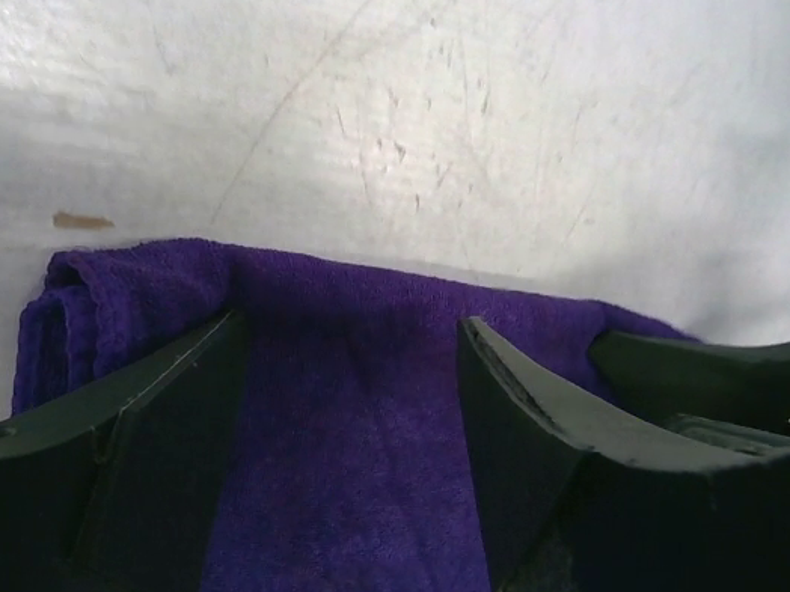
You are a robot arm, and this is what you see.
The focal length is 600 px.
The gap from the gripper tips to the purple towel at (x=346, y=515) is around seven centimetres.
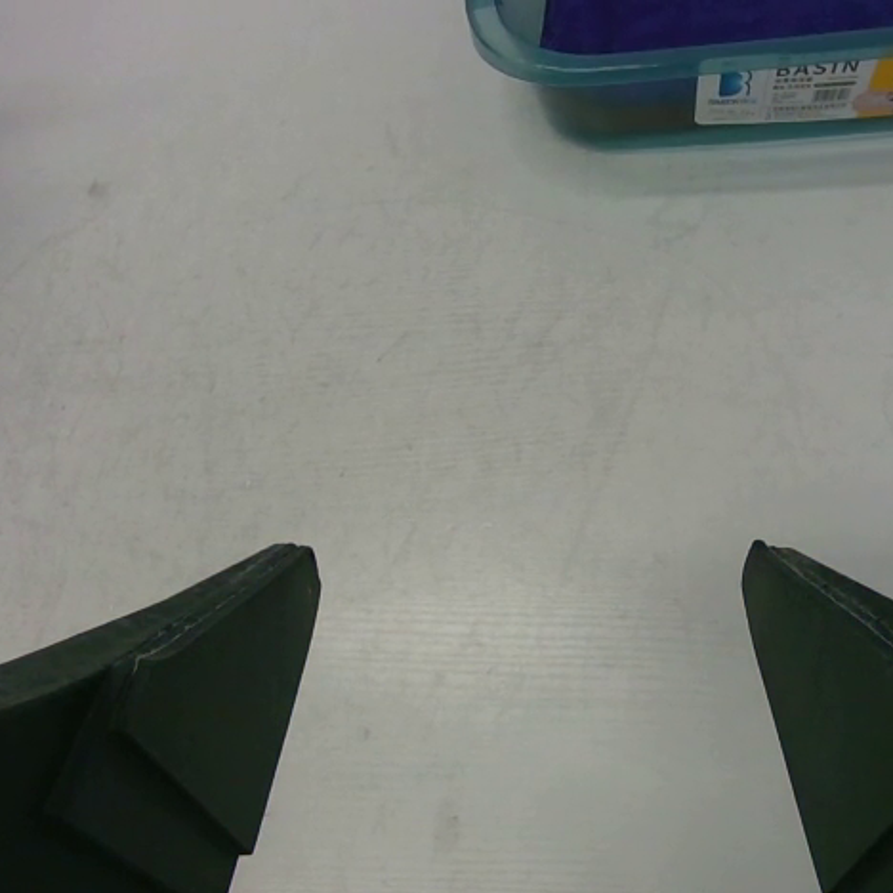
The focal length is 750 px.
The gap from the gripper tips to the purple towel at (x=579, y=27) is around forty-one centimetres.
